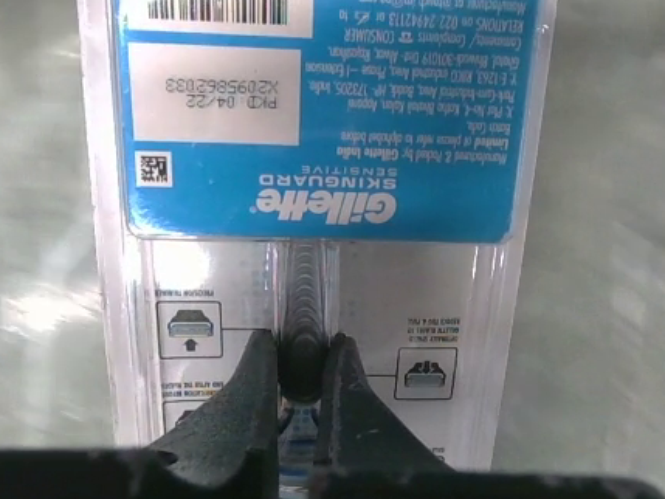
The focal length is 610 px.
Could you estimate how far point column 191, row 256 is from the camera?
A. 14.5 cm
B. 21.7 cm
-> A.
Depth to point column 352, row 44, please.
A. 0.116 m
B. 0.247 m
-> A.
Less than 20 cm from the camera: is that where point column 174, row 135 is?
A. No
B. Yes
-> B.
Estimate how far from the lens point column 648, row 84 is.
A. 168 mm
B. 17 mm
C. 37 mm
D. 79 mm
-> A.
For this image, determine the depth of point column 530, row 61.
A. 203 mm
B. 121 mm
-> B.
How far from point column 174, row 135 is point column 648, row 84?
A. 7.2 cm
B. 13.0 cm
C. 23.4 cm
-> B.
